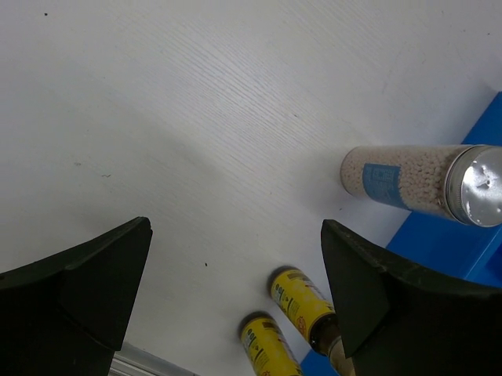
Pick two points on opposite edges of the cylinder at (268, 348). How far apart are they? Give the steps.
Actual span: about 3.8 cm
Edge pixels: (249, 358), (285, 340)
Span in the image = sqrt((285 - 249)^2 + (358 - 340)^2) = 40 px
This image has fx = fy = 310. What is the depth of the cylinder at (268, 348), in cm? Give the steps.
Depth = focal length * actual span / span in the image = 310 * 3.8 / 40 = 29.4 cm
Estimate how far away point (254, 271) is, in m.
0.336
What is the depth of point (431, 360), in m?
0.064
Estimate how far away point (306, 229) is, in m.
0.344
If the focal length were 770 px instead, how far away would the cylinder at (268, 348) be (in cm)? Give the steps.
Depth = focal length * actual span / span in the image = 770 * 3.8 / 40 = 73.2 cm
